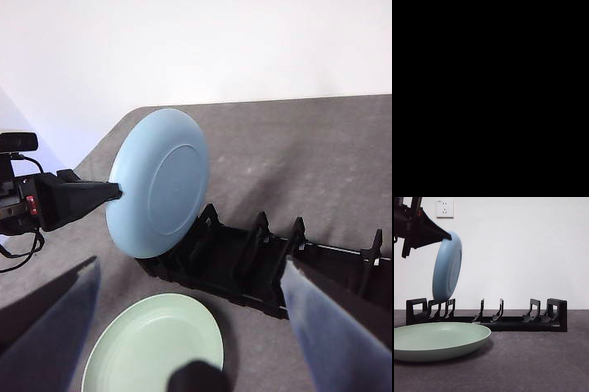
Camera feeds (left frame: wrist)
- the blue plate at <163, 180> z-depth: 433 millimetres
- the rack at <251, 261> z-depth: 528 millimetres
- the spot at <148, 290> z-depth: 596 millimetres
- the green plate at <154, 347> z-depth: 516 millimetres
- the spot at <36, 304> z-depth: 92 millimetres
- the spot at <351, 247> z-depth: 511 millimetres
